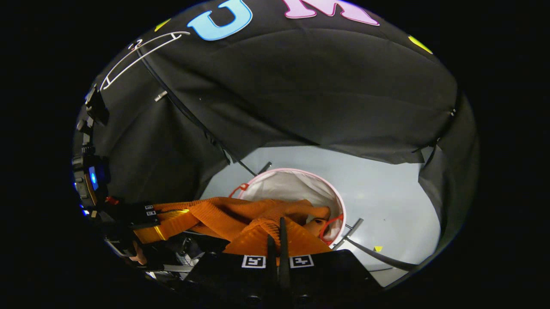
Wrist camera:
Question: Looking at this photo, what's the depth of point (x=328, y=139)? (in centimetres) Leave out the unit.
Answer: 81.1

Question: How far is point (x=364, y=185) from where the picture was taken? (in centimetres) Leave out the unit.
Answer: 73.6

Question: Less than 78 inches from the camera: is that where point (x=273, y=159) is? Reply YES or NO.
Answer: YES

